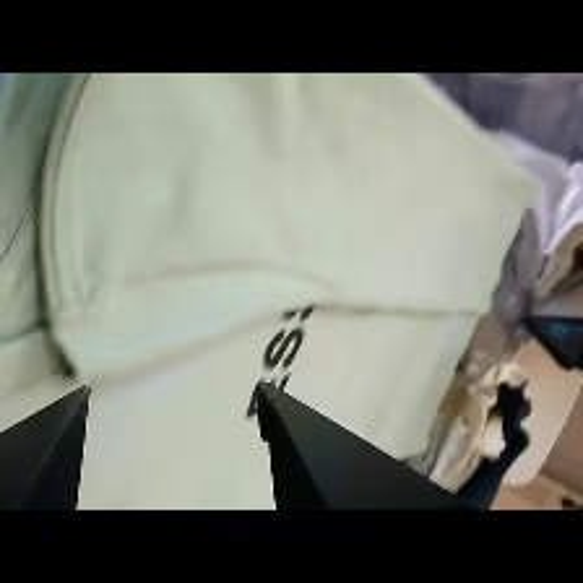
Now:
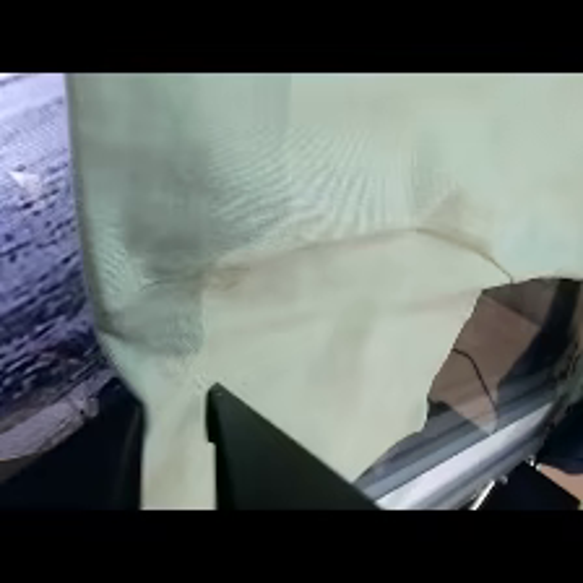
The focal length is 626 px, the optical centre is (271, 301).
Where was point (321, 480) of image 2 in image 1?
on the gripper
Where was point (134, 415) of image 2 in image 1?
on the gripper
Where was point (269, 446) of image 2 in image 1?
on the gripper
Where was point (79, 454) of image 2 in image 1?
on the gripper
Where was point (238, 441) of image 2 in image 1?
on the gripper
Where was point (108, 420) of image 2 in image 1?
on the gripper
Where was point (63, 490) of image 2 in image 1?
on the gripper
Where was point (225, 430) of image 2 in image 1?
on the gripper
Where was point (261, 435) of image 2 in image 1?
on the gripper
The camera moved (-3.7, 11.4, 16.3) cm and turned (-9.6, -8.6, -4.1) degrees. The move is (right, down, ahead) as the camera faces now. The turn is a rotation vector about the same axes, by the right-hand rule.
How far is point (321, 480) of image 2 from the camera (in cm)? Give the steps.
In image 1: it moves with the camera, so can't triangulate
Estimated depth ≈ 10.8 cm
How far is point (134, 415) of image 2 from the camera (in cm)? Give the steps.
In image 1: it moves with the camera, so can't triangulate
Estimated depth ≈ 14.0 cm
